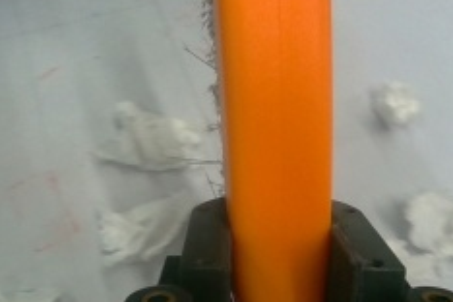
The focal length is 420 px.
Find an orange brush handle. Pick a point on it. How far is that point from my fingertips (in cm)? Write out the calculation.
Where the fingertips would meet: at (268, 235), depth: about 11.2 cm
Orange brush handle: at (271, 10), depth: about 7.8 cm
Forward = object depth - fingertip depth = 7.8 - 11.2 = -3.4 cm
Right of the fingertips: about -0.2 cm
Down from the fingertips: about -4.4 cm
Straight-line distance = sqrt(forward^2 + right^2 + down^2) = sqrt((-3.4)^2 + (-0.2)^2 + (-4.4)^2) = 5.6 cm
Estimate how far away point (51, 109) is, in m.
0.253
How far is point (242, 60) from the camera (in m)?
0.080
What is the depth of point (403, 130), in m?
0.254
